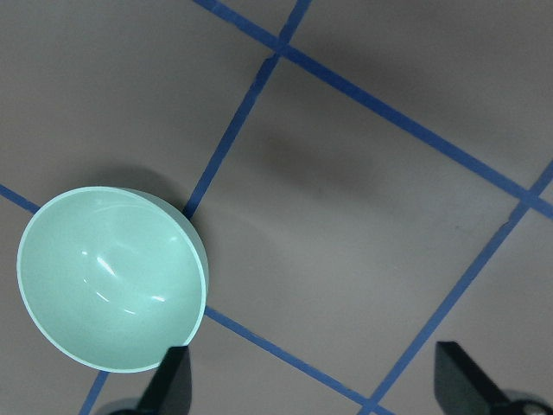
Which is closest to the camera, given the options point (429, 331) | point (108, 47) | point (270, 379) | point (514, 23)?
point (514, 23)

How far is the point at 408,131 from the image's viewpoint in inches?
12.50

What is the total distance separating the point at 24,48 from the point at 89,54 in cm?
5.7

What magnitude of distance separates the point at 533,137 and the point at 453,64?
84 mm

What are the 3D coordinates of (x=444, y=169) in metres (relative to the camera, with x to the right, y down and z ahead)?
(0.133, -0.032, 0.321)

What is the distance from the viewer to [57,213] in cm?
30.1

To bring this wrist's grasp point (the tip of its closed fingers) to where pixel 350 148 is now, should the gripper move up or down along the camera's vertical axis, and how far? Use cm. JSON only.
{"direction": "up", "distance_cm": 10.7}

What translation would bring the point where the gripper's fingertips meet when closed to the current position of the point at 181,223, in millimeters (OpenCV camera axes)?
(-83, -47, 133)

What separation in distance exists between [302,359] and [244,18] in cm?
29.7

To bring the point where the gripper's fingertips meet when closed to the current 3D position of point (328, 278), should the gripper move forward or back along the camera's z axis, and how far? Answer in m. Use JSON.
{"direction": "forward", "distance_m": 0.191}

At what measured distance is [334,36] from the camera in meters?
0.309

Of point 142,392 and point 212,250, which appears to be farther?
point 142,392

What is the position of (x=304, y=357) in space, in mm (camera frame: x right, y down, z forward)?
(24, 137, 370)

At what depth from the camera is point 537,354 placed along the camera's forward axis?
0.345 m

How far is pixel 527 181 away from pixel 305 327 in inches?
8.69

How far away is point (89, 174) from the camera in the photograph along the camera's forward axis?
353 millimetres

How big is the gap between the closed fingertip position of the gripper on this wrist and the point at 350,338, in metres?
0.215

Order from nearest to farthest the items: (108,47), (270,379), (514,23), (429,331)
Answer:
(514,23), (108,47), (429,331), (270,379)

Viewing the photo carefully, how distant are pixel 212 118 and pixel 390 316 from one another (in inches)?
8.99

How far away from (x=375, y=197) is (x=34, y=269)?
0.908ft

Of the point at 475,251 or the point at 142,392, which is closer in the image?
the point at 475,251

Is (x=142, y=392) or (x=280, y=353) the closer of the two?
(x=280, y=353)

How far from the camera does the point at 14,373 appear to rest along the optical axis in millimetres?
407

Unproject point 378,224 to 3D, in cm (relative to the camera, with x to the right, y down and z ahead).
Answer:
(8.4, 1.3, 33.7)

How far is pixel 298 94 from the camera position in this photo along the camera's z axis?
0.321 m

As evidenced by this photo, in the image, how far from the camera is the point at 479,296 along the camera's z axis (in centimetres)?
34.0

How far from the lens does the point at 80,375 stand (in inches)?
15.71
